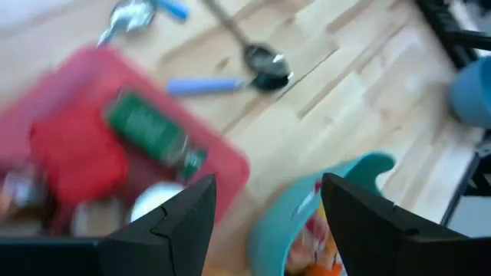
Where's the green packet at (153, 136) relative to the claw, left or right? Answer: left
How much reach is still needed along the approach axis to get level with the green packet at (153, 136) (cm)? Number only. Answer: 12.9
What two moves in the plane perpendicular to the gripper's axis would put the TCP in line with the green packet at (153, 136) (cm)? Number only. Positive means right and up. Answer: [-10.1, -2.2]
